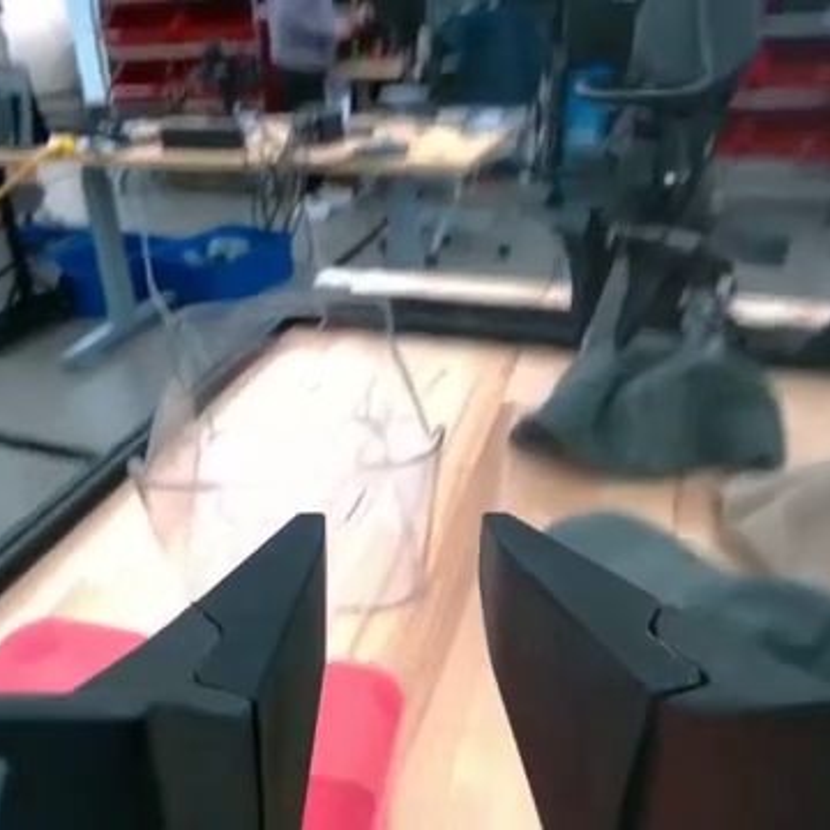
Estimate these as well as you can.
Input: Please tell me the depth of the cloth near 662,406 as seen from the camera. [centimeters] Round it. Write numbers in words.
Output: fifty-two centimetres
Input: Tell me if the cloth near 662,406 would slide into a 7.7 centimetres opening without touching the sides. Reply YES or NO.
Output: NO
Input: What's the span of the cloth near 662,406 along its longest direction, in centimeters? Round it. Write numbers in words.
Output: sixteen centimetres
